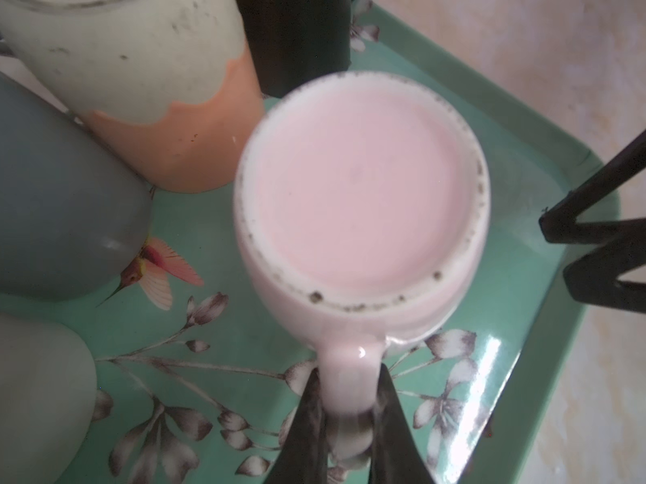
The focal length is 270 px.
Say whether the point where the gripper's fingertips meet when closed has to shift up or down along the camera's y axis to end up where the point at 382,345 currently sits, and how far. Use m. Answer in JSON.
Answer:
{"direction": "up", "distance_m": 0.023}

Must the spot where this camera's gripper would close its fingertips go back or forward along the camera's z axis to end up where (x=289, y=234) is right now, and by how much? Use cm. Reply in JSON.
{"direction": "back", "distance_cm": 2.9}

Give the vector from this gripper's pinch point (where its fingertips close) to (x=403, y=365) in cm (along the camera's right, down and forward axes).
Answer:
(3.7, 1.7, 5.4)

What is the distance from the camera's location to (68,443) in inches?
5.26

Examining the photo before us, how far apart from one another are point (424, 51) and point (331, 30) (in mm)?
99

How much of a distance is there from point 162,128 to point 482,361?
0.657ft

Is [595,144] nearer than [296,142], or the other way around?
[296,142]

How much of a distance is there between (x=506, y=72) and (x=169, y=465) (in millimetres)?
336

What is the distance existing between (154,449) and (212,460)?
0.091 ft

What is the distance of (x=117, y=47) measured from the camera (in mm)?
98

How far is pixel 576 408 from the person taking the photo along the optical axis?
0.483 feet

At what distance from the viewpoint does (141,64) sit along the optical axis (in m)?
0.10

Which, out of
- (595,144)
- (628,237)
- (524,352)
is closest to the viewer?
(628,237)

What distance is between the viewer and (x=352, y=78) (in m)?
0.07

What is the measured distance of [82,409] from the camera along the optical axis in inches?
5.44

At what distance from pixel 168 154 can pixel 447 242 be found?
140 millimetres

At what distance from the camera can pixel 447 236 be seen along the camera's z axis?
2.50 inches

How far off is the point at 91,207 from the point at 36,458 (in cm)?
9.6

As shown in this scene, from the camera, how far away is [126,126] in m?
0.12

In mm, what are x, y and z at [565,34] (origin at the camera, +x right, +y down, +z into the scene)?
(230, -184, 232)

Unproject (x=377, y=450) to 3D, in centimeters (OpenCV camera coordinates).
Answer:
(1.3, 4.6, 6.5)

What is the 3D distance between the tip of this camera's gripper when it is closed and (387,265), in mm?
54

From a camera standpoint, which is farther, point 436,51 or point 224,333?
point 436,51

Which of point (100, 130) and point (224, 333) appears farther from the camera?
point (224, 333)

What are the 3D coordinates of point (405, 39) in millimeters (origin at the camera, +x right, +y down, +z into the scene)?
(70, -160, 218)

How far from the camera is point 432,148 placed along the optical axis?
7.0 cm

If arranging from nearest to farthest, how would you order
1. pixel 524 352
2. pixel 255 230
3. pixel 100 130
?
1. pixel 255 230
2. pixel 100 130
3. pixel 524 352
